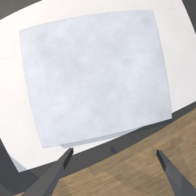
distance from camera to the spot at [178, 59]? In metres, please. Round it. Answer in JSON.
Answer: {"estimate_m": 0.29}
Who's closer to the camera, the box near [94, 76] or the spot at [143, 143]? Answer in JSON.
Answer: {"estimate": "box near [94, 76]"}
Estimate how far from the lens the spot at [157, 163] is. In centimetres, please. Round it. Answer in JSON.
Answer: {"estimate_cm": 130}
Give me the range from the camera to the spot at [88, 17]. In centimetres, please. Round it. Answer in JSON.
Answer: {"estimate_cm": 22}
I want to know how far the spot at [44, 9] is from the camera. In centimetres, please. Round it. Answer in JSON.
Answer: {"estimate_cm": 26}
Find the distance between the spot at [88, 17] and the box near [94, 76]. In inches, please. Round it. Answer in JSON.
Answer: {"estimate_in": 4}
